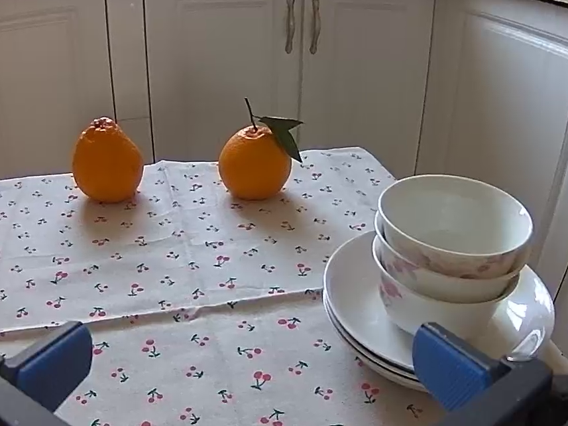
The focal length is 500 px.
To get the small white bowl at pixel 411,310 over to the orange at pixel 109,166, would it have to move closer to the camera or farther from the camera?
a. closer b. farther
b. farther
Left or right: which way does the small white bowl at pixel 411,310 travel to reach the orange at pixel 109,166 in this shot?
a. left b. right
a. left
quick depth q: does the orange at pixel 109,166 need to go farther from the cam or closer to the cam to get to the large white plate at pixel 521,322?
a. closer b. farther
a. closer
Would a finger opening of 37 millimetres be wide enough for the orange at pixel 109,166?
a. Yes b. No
b. No
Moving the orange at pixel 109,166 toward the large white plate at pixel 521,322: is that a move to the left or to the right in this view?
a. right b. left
a. right
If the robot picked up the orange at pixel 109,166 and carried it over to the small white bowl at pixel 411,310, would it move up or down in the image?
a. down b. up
a. down
